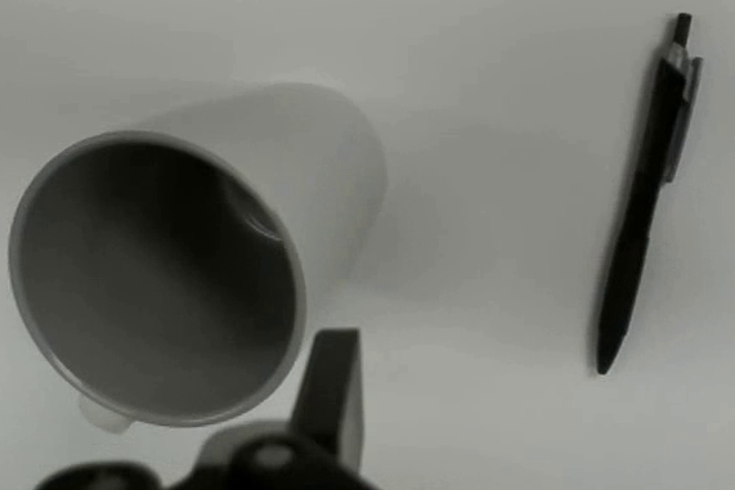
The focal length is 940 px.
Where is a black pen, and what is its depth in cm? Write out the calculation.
Location: (676, 70)
Edges: (606, 372), (691, 21)
Span in the image = √((691 − 606)² + (372 − 21)²) = 361 px
Physical span ≈ 13.7 cm
Depth = focal length × physical span ÷ span in the image = 940 × 13.7 ÷ 361 = 35.7 cm
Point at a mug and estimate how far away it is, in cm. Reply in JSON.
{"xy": [196, 217], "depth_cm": 35.3}
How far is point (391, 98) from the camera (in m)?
0.356
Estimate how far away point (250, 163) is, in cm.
24.5
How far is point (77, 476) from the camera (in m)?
0.107
